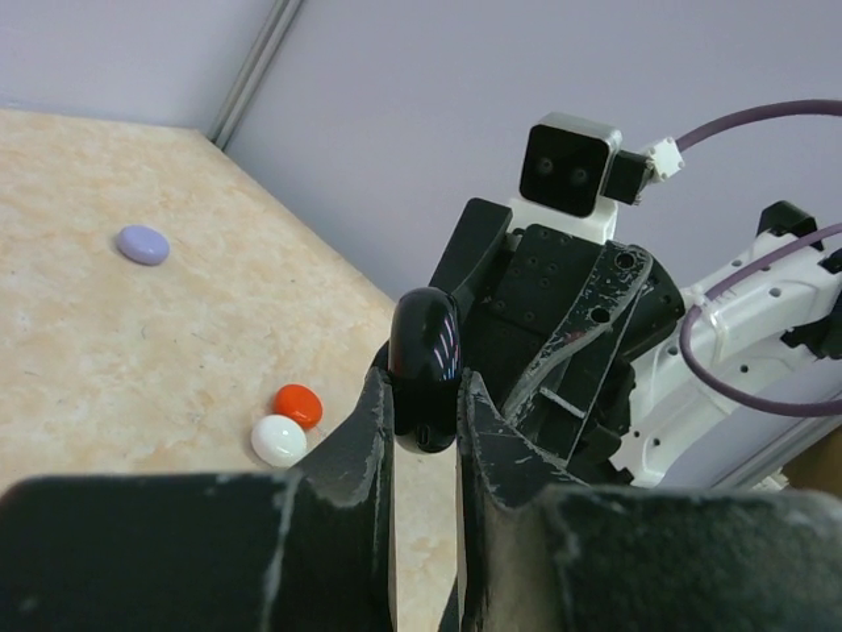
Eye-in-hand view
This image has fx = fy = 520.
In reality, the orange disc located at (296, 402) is 0.049 m wide.
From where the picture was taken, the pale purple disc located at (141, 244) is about 0.522 m away.
